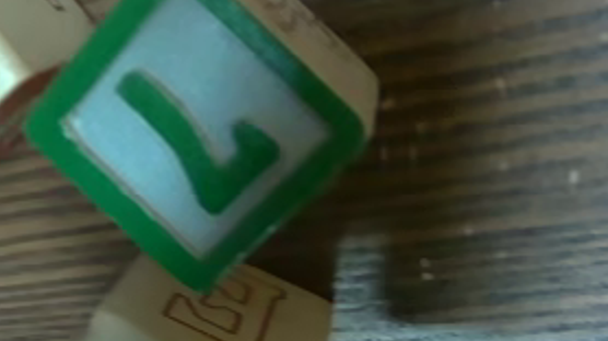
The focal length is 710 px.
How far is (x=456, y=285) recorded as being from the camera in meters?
0.111

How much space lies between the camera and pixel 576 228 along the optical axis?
107mm

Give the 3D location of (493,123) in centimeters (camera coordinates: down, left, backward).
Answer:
(-0.7, -2.6, -10.4)

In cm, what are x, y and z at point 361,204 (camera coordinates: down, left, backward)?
(0.5, -0.8, -10.9)

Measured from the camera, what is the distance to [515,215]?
0.351 feet

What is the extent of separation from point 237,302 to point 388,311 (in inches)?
1.02

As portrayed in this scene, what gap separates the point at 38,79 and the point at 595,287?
83 mm

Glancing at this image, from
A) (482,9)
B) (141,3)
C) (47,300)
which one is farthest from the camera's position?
(47,300)

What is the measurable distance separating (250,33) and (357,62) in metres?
0.028

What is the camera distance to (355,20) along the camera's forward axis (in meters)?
0.102

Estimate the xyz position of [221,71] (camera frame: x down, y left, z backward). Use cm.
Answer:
(-1.1, 0.9, -7.5)

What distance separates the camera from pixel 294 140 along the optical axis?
0.076 m

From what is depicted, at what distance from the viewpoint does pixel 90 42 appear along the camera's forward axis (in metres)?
0.076

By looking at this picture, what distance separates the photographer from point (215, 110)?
7.6 centimetres

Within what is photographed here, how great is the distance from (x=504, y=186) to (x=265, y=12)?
0.047 m

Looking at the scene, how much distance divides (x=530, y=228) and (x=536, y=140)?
0.013 metres

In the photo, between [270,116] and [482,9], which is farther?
[482,9]

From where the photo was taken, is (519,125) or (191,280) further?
(519,125)

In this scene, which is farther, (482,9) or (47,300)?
(47,300)

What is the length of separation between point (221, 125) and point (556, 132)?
51 millimetres

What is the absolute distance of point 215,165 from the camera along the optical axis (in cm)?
7.8

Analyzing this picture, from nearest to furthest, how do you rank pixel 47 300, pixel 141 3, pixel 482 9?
pixel 141 3 → pixel 482 9 → pixel 47 300

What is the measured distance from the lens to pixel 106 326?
0.284 feet
